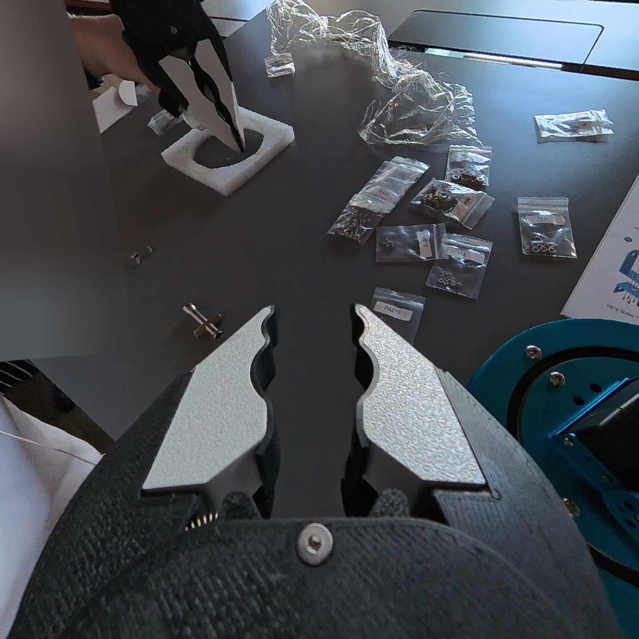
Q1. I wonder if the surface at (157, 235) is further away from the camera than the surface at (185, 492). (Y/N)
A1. Y.

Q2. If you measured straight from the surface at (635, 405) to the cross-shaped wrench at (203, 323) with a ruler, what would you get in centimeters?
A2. Close to 26 centimeters.

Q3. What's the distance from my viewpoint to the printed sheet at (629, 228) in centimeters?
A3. It's about 25 centimeters away.

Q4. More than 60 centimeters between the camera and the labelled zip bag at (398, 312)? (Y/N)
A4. N.

